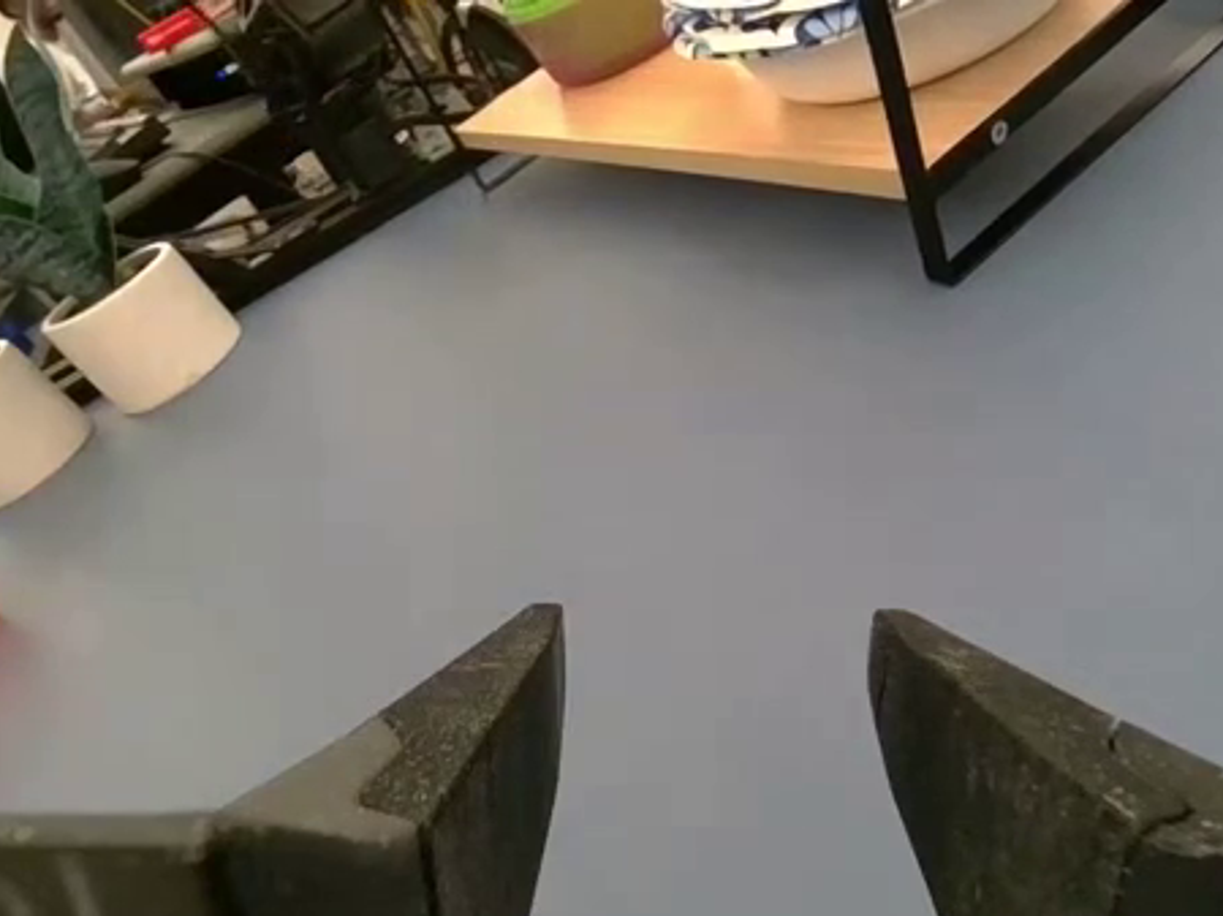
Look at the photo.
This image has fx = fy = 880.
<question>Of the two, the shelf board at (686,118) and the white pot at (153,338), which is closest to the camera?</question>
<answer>shelf board</answer>
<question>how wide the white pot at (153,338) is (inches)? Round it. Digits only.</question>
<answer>4</answer>
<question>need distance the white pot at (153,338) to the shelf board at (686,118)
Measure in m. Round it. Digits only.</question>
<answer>0.36</answer>
